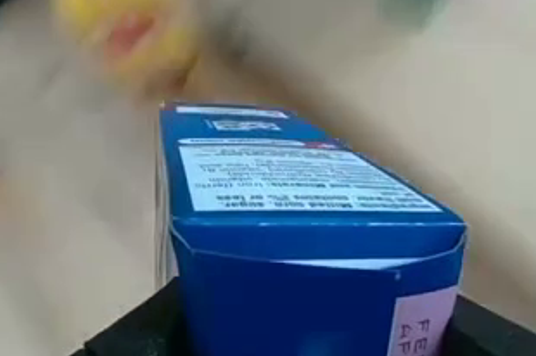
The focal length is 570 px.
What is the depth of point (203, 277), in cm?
7.5
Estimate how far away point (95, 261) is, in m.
0.45
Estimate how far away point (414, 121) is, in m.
0.39
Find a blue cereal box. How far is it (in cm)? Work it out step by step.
Location: (313, 251)
Edges: (185, 308), (452, 308)
Size in the image = 452 - 185 = 267 px
True size ≈ 3.8 cm
Distance from the camera = focal length · true size / size in the image = 570 · 3.8 / 267 = 8.1 cm
